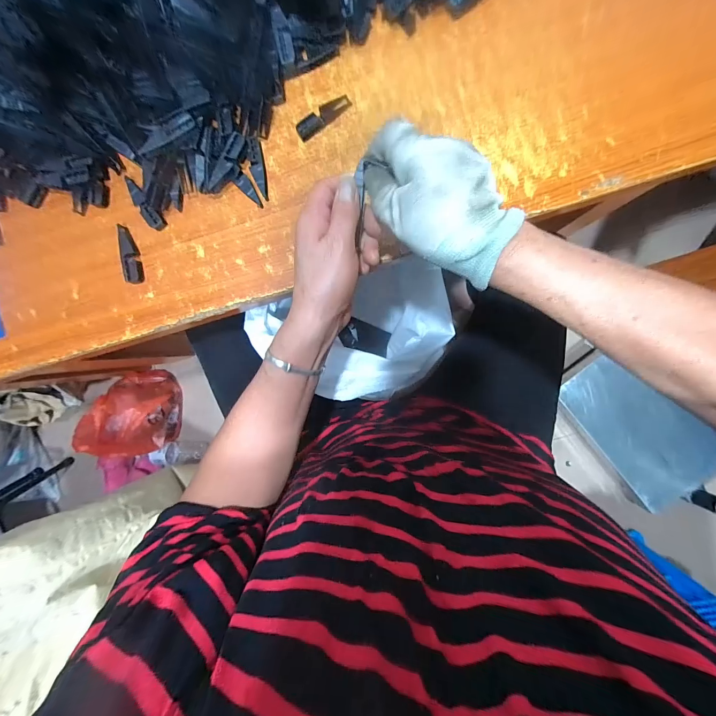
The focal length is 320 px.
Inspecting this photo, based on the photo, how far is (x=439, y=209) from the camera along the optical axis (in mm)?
219

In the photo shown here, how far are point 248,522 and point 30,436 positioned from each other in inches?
44.73

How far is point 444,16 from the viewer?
341mm

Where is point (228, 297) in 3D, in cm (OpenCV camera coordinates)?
(-14.8, -7.0, 36.3)

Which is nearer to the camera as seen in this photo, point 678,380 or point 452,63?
point 678,380

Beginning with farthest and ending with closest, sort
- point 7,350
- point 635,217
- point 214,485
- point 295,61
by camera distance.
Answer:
point 635,217 → point 7,350 → point 295,61 → point 214,485

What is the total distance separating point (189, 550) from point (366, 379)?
278 mm

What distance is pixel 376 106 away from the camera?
35.1 cm

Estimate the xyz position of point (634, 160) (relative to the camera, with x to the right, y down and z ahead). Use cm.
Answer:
(28.9, -20.6, 33.0)

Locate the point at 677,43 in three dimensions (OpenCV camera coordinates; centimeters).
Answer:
(33.1, -32.6, 32.8)

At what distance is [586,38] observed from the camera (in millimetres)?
332

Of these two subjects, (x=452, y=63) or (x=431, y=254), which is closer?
(x=431, y=254)

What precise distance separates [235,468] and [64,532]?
1.763 ft

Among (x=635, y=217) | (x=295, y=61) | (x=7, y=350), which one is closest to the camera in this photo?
(x=295, y=61)

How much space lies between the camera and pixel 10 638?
49.0cm

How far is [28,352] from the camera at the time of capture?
1.252ft

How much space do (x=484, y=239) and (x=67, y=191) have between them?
0.454 m

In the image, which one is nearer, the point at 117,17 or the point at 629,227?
the point at 117,17

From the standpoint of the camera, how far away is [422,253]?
243mm

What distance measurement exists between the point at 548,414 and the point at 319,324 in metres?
0.386

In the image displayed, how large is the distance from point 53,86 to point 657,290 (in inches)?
22.04

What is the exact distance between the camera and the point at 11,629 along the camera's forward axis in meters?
0.491

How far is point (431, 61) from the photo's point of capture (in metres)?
0.344
